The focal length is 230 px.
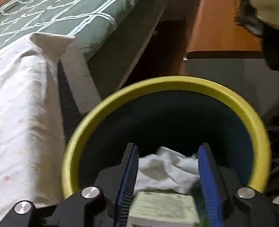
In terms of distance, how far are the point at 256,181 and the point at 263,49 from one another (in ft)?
0.853

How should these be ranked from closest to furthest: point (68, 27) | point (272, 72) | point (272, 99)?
1. point (272, 72)
2. point (272, 99)
3. point (68, 27)

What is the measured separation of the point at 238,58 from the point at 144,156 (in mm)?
355

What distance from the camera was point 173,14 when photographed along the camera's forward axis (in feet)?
7.165

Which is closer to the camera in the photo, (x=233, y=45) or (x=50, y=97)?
(x=50, y=97)

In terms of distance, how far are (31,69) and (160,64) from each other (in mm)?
1352

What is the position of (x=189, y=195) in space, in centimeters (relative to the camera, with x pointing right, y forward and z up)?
(6.2, 27.7, -10.8)

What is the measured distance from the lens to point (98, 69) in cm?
93.8

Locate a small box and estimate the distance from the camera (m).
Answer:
(162, 215), 0.228 m

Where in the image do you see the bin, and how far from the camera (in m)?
[170,84], 0.306 m

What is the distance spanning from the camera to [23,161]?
21.8cm

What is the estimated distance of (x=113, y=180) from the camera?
9.2cm

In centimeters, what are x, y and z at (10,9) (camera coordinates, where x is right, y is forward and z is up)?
(-149.3, 202.9, 110.4)

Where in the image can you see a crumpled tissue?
[166, 171]

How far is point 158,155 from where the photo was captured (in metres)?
0.332

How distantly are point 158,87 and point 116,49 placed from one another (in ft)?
2.644

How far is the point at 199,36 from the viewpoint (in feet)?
1.986

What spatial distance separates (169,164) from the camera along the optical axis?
0.314 metres

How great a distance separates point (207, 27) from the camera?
62.9 centimetres

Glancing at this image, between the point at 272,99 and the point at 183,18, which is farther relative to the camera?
the point at 183,18
